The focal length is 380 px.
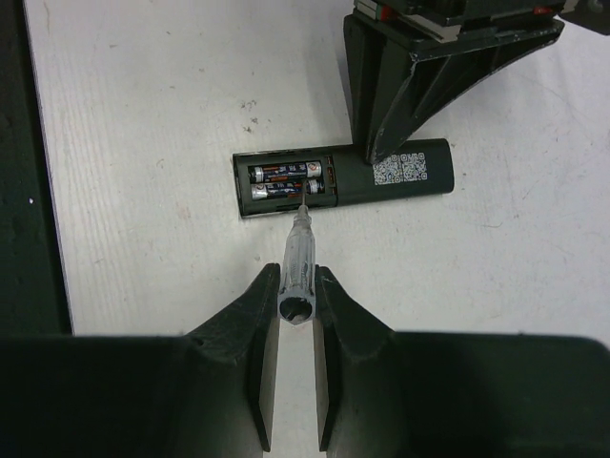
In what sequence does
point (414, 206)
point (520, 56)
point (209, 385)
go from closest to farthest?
point (209, 385)
point (520, 56)
point (414, 206)

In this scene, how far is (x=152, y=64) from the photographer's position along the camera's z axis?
0.226 m

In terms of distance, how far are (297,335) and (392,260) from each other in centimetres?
8.3

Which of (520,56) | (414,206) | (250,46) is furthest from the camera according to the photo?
(414,206)

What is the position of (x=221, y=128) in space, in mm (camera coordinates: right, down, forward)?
(-51, -62, 235)

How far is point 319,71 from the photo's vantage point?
0.842 feet

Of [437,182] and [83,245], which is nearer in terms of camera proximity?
[83,245]

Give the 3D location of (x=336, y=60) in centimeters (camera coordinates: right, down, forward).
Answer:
(2.4, -11.6, 26.1)

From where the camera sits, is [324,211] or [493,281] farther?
[493,281]

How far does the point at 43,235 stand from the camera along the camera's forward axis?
203mm

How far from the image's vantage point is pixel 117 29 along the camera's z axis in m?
0.222

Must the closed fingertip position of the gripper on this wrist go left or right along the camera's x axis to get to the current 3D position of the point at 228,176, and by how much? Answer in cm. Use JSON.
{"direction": "left", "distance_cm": 4.4}

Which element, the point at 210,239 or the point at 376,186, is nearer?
the point at 210,239

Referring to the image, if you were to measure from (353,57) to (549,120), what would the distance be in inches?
7.86

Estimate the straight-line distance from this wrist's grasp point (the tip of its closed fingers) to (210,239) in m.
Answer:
0.096

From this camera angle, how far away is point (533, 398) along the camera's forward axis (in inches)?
1.23

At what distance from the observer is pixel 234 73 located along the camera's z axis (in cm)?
24.0

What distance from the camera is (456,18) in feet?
0.524

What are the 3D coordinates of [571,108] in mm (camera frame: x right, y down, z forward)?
(232, -103, 320)

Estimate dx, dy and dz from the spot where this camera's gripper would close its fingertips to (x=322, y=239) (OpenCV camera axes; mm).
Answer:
(16, -11, 98)

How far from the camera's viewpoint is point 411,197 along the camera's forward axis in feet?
0.856

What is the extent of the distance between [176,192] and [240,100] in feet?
0.234

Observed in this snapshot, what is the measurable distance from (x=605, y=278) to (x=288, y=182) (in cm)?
28.8

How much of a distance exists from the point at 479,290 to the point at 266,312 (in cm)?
23.3

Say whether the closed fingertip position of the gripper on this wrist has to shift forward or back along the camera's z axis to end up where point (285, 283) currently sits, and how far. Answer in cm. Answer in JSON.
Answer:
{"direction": "back", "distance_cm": 2.6}

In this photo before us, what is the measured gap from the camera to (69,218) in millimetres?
207

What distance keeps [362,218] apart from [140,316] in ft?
0.497
